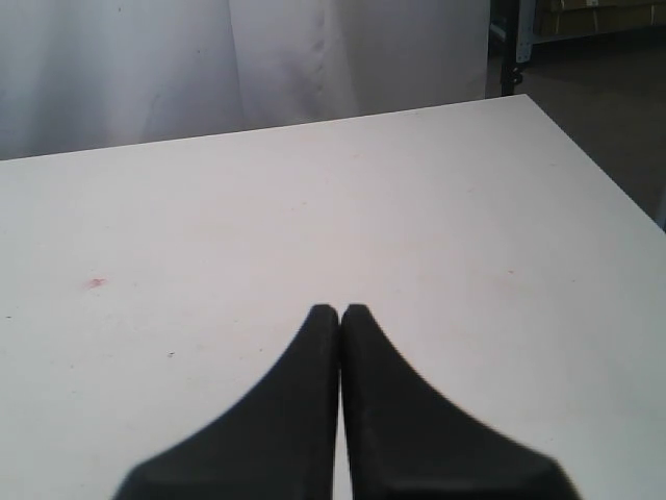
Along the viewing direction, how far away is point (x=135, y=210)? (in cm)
Close to 53.8 cm.
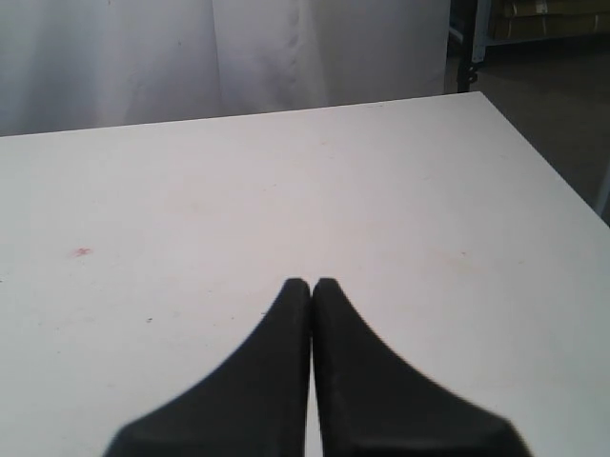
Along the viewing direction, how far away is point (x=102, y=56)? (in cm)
Close to 78.7 cm.
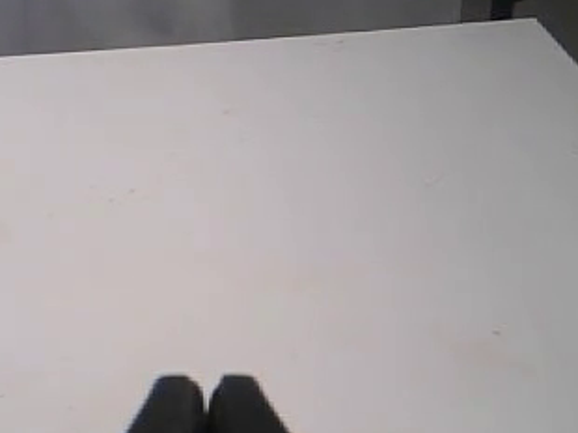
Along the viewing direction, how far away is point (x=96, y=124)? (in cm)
Close to 57.6 cm.
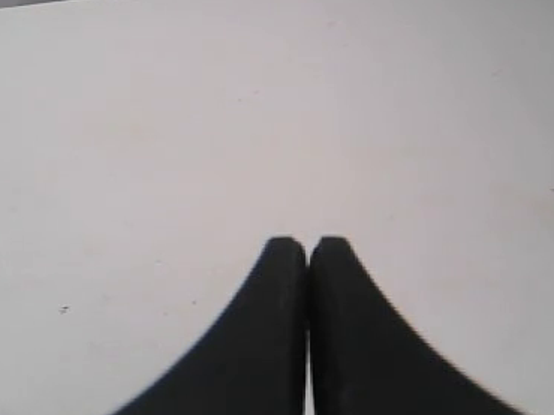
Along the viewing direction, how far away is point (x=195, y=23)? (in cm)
Close to 60.4 cm.
